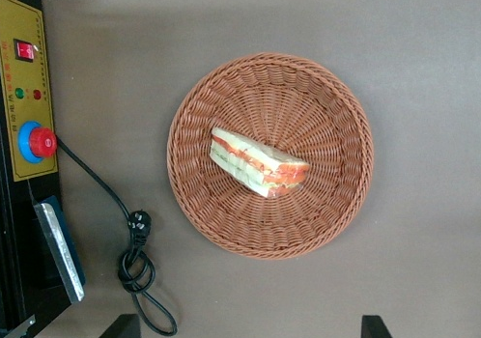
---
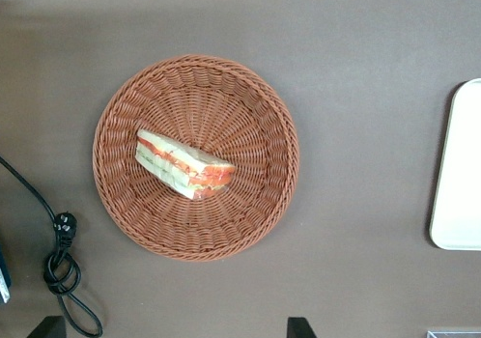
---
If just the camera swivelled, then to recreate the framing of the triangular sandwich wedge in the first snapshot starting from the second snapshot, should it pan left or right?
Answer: Left.
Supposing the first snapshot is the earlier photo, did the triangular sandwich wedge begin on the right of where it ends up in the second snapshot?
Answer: Yes.
